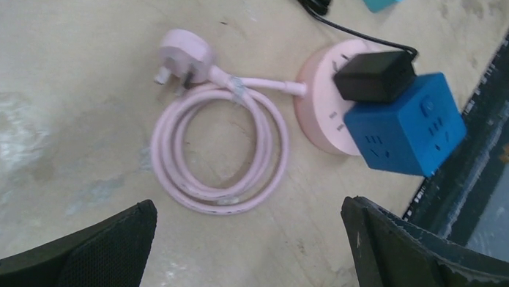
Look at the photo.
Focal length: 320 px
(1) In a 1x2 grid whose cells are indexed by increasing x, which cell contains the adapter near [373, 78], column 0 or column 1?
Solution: Column 1.
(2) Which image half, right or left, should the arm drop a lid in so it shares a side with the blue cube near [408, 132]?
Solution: Right.
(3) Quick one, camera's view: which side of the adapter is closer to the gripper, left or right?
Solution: Left.
